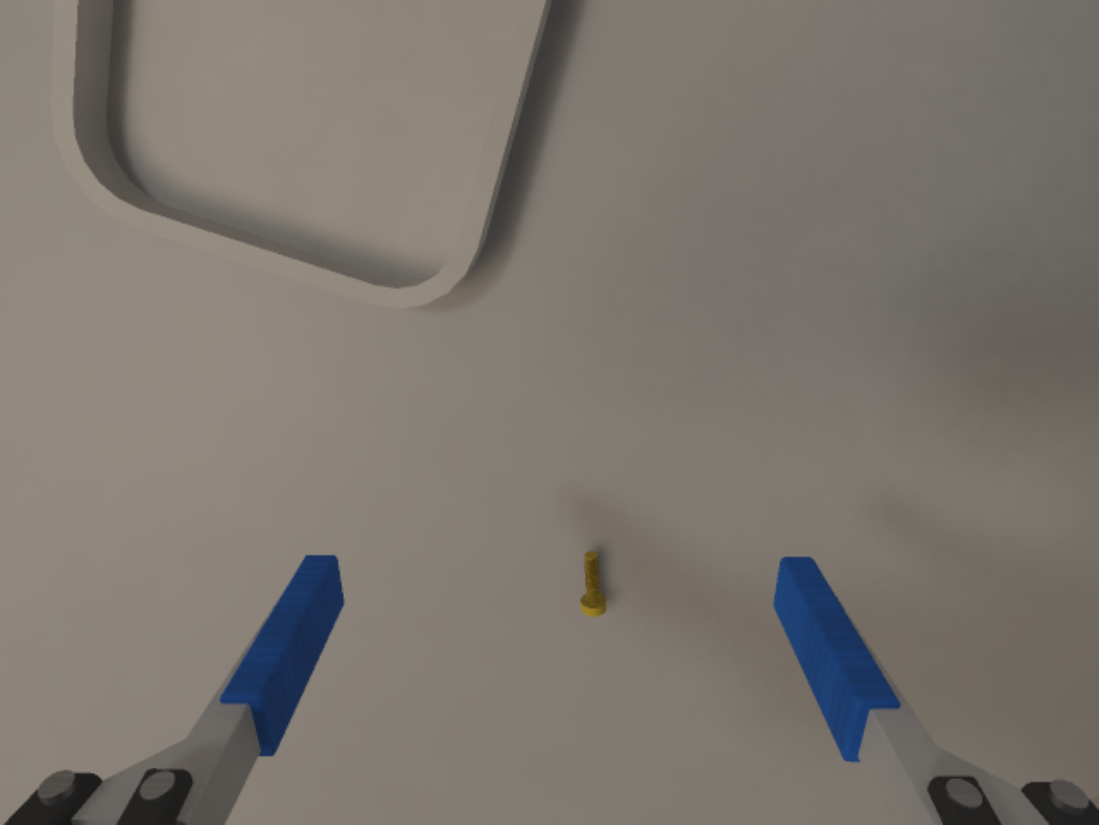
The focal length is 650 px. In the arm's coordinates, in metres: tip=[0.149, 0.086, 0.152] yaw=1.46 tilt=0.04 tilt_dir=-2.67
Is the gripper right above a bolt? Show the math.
Bolt: at (593, 593)
Spot straight below the gripper: (564, 409)
Offset right in the image ≈ 0.013 m
Offset up in the image ≈ -0.082 m
Image right, in the arm's axes = (cos(yaw), sin(yaw)) = (cos(1.46), sin(1.46)) = (0.111, 0.994)
Image up, in the arm's axes = (-sin(yaw), cos(yaw)) = (-0.994, 0.111)
Move = offset right * image right + offset up * image up = 0.013 * (0.111, 0.994) + (-0.082) * (-0.994, 0.111) = (0.083, 0.004) m
Goal = tip + move = (0.149, 0.086) + (0.083, 0.004) = (0.232, 0.090) m
Distance to move = sqrt(0.083^2 + 0.004^2) = 0.083 m
Lined up (within 0.02 m)? 0.083 >= 0.02, so no
